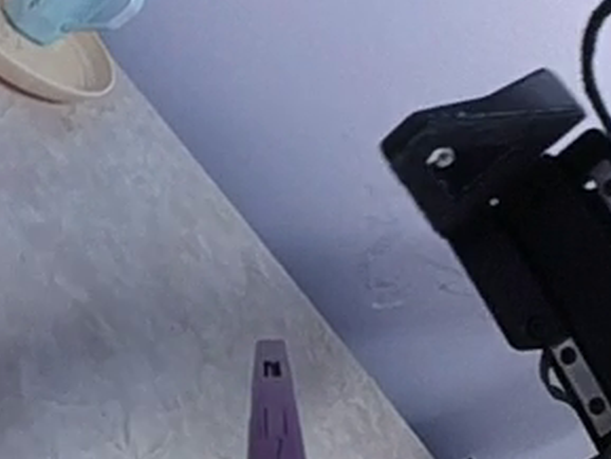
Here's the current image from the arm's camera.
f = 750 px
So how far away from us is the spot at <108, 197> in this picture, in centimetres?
53.7

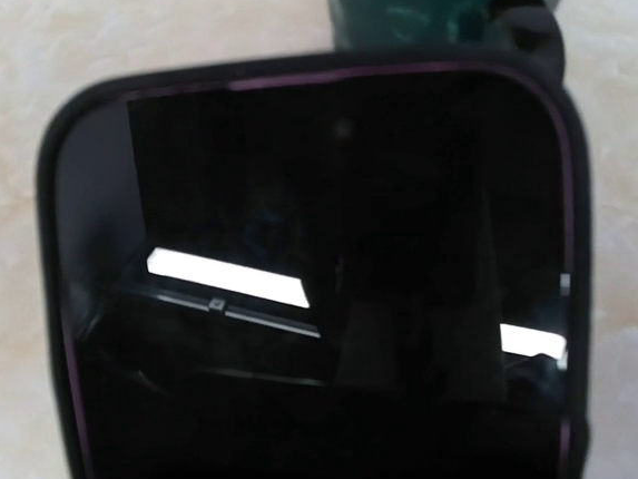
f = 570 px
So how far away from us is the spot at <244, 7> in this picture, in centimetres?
23.8

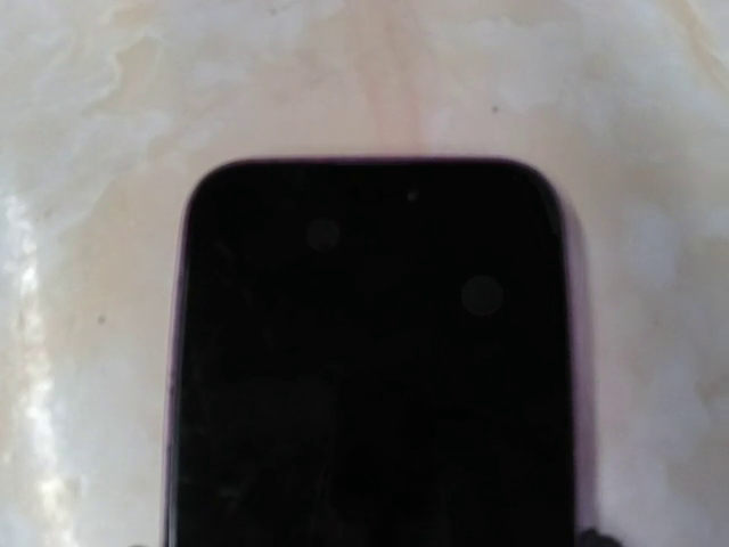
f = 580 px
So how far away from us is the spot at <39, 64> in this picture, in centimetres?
12.7

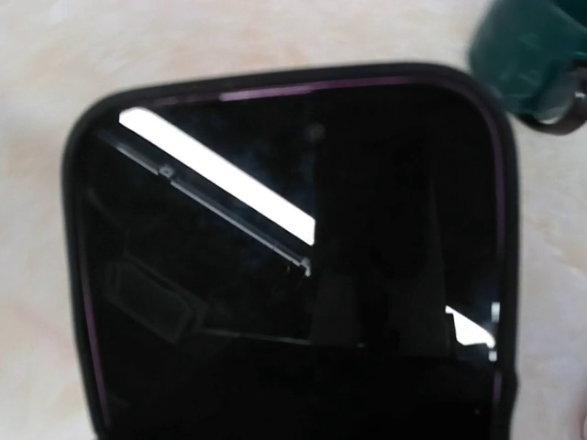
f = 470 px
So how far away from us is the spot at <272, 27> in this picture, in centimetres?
28.6

